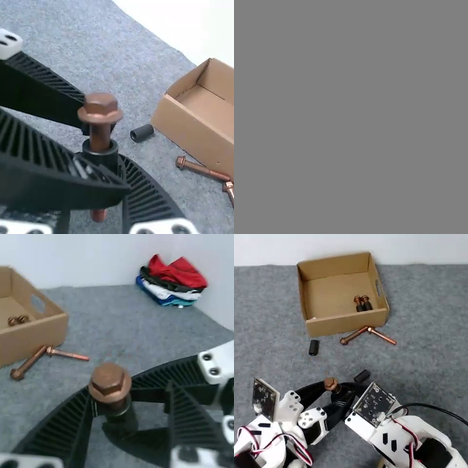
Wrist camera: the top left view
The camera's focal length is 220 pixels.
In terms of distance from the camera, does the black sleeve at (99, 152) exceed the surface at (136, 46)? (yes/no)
No.
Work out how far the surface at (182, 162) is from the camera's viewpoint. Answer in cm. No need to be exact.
Roughly 31 centimetres.
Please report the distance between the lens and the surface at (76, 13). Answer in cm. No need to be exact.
Around 55 centimetres.
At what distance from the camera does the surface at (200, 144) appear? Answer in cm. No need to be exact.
31 centimetres.
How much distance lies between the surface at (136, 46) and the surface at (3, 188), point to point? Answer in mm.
Straight line: 476 millimetres.
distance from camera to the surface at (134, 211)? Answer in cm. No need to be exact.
Estimated at 9 centimetres.
